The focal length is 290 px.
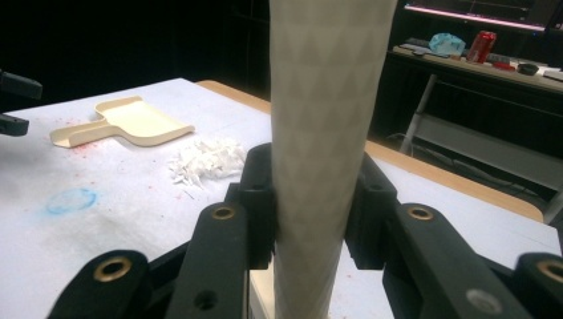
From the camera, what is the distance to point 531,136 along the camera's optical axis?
1396 mm

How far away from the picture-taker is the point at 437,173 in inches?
20.97

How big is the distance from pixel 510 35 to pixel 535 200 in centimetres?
93.9

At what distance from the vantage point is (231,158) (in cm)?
44.7

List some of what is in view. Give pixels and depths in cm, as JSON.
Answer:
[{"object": "red can", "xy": [481, 44], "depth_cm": 108.0}]

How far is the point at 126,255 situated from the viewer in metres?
0.06

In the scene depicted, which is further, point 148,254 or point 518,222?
point 518,222

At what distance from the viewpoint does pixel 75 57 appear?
43.51 inches

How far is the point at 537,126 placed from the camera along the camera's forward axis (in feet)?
4.50

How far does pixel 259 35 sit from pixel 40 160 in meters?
1.35

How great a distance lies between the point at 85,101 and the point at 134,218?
37.3 cm

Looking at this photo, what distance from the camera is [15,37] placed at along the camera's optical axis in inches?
36.75

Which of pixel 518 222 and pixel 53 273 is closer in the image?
pixel 53 273

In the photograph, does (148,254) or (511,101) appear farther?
(511,101)

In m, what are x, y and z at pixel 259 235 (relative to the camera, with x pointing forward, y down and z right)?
(0.079, 0.021, -0.006)

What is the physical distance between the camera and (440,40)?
3.948 ft

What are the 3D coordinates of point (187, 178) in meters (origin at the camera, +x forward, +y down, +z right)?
(0.401, 0.027, -0.129)

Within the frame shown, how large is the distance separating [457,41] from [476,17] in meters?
0.32
